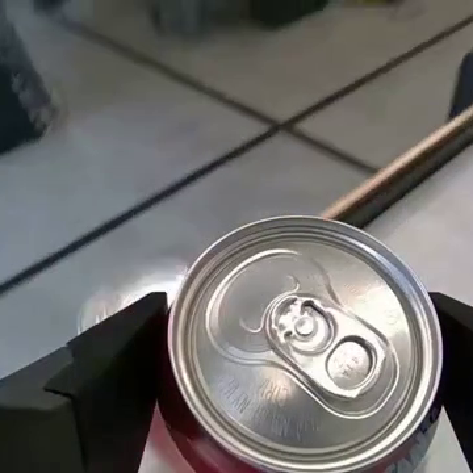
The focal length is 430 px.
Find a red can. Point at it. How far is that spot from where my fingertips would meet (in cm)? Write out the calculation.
Where the fingertips would meet: at (302, 314), depth ~ 11.0 cm
Red can: at (302, 373), depth ~ 8.3 cm
Ahead = object depth - fingertip depth = 8.3 - 11.0 = -2.7 cm
Right of the fingertips ~ -0.2 cm
Down from the fingertips ~ 0.7 cm
Total distance = sqrt(ahead**2 + right**2 + down**2) = sqrt((-2.7)**2 + (-0.2)**2 + 0.7**2) = 2.8 cm
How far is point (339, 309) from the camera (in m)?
0.090
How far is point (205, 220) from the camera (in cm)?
179.9
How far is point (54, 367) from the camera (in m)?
0.066
